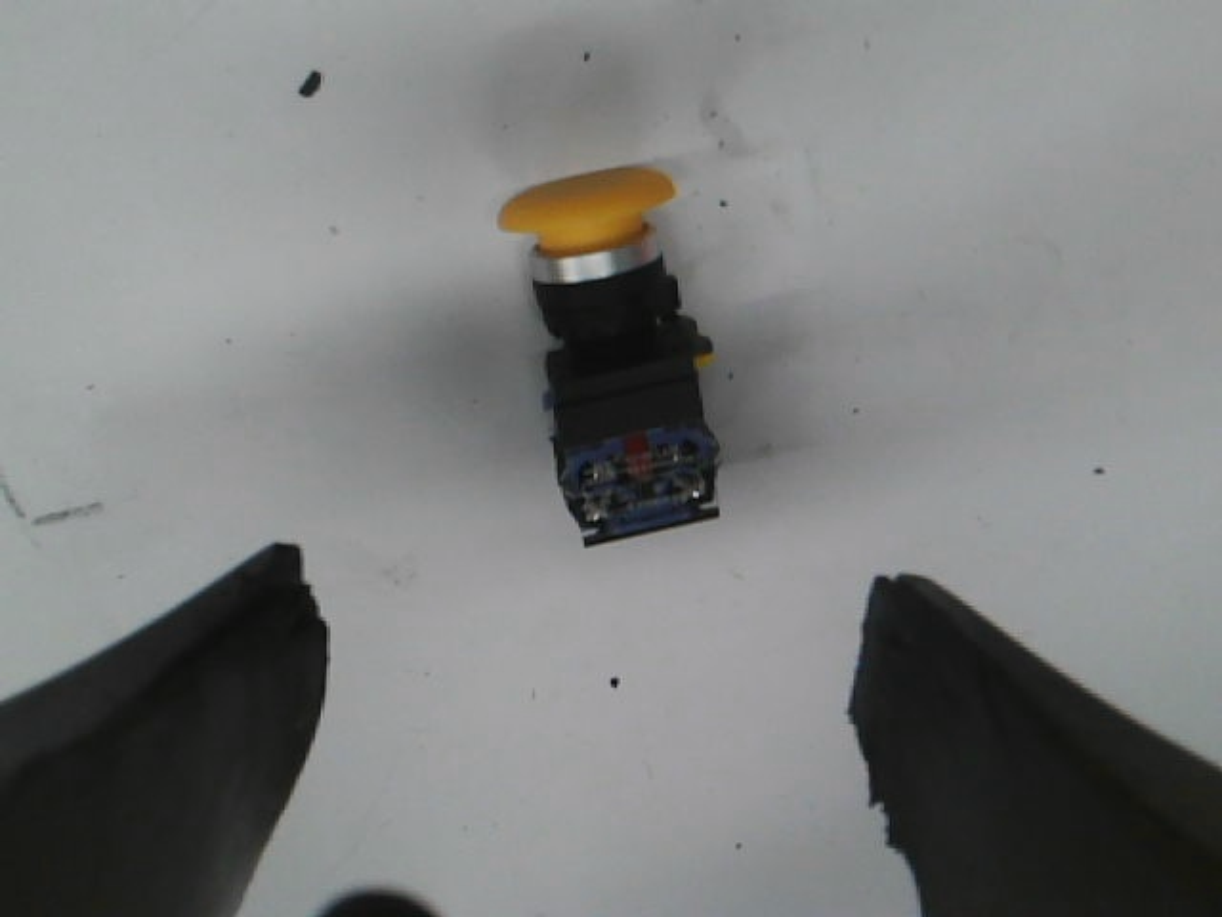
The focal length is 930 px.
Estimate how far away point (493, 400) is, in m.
0.228
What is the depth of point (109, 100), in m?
0.203
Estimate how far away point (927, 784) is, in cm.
9.7
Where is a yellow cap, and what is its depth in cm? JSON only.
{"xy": [592, 211], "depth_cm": 18.7}
